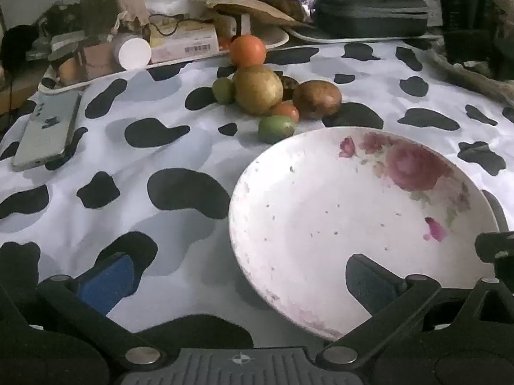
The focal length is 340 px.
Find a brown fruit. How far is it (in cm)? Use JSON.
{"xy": [316, 100], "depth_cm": 33.5}
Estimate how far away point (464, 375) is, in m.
0.045
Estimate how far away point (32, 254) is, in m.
0.235
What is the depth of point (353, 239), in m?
0.233
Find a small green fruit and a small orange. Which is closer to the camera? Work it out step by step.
Small green fruit: pixel (274, 128), depth ~ 32.2 cm
Small orange: pixel (246, 51), depth ~ 43.8 cm
Compare the depths: 32.2 < 43.8
Closer: small green fruit
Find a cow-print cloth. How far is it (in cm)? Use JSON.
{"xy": [149, 171], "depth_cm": 29.7}
